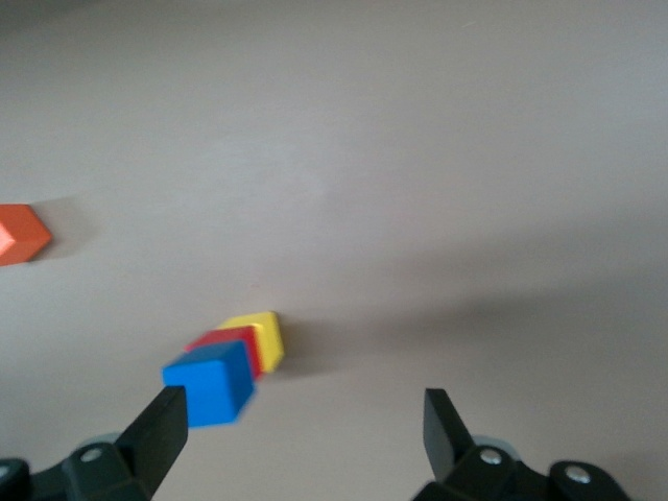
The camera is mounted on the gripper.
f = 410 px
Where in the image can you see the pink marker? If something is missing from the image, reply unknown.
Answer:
unknown
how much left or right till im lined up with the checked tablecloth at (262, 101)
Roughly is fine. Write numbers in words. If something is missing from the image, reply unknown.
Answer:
unknown
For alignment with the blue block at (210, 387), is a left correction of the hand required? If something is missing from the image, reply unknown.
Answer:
yes
